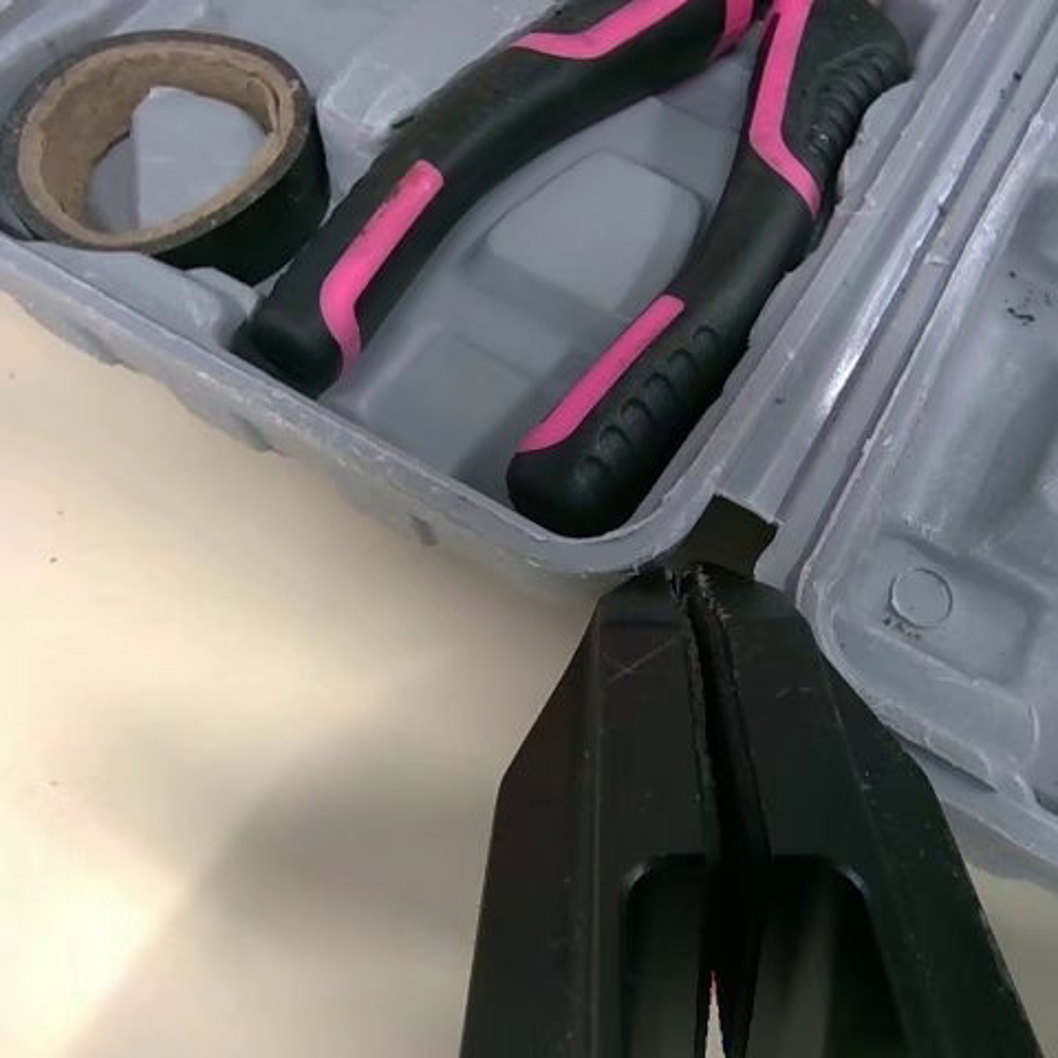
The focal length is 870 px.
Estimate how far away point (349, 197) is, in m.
0.112
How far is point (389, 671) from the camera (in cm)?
10.3
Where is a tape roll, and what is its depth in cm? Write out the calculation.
Pixel: (245, 219)
Opposite edges: (9, 112), (326, 179)
Size in the image = sqrt((326 - 9)**2 + (179 - 112)**2) = 324 px
True size ~ 4.3 cm
Distance = focal length * true size / size in the image = 870 * 4.3 / 324 = 11.5 cm
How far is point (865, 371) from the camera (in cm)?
10.2
